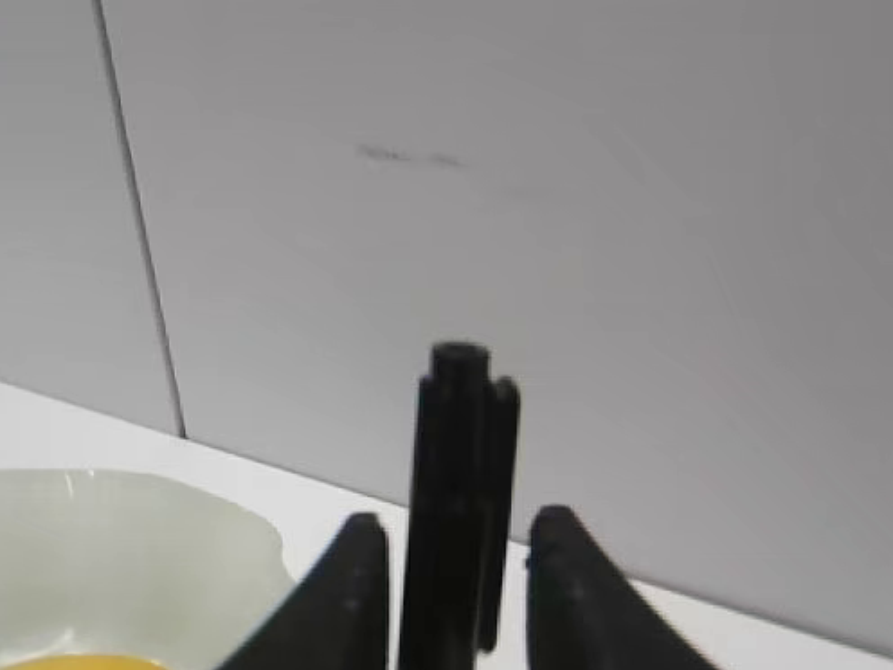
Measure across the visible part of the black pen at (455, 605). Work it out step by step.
True size ≈ 1.2 cm
Opposite edges: (403, 601), (496, 609)
Size in pixels = √((496 - 403)² + (609 - 601)²) = 93 px
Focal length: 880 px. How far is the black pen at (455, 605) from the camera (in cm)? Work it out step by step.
Distance = focal length × true size / size in pixels = 880 × 1.2 / 93 = 11.4 cm
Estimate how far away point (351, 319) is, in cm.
35.8
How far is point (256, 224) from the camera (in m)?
0.356
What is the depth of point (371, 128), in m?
0.313
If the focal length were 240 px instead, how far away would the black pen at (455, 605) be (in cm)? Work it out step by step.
Distance = focal length × true size / size in pixels = 240 × 1.2 / 93 = 3.1 cm
